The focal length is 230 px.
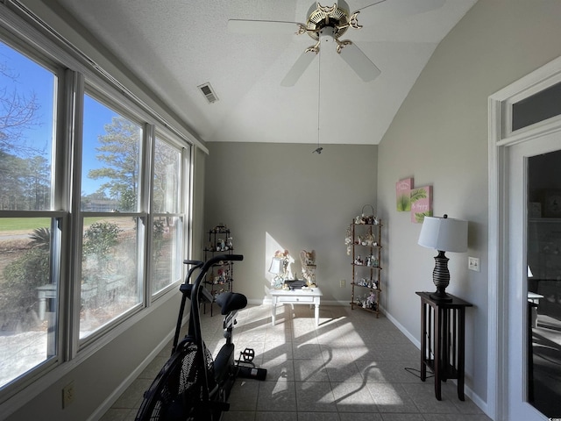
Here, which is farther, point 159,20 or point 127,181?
point 127,181

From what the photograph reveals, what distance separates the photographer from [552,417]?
1.44m

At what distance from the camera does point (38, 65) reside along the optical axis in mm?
1307

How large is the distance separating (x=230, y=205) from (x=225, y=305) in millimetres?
2576

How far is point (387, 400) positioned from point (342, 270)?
206 centimetres

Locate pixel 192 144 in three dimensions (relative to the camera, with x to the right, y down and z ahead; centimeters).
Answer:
(-123, -93, 325)

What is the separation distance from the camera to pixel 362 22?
140 centimetres

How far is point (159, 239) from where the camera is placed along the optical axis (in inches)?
106

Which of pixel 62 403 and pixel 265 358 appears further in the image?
pixel 265 358

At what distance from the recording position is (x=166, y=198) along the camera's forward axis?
2.86 metres

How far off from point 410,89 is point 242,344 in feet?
12.2

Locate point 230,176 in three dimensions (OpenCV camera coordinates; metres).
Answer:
(-0.85, -0.57, 3.91)

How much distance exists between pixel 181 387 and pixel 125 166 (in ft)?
5.93

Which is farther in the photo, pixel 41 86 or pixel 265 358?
pixel 265 358

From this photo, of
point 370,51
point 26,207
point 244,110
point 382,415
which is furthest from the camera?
point 244,110

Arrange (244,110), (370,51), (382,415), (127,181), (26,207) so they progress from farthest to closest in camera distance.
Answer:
(244,110), (370,51), (127,181), (382,415), (26,207)

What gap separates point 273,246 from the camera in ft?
12.7

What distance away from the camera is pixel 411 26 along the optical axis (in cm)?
228

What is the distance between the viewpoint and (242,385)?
201 centimetres

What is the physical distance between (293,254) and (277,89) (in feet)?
8.12

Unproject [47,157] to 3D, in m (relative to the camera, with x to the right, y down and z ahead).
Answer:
(-1.37, -0.31, 1.36)

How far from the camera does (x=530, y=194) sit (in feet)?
5.18

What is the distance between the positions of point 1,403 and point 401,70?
4122mm
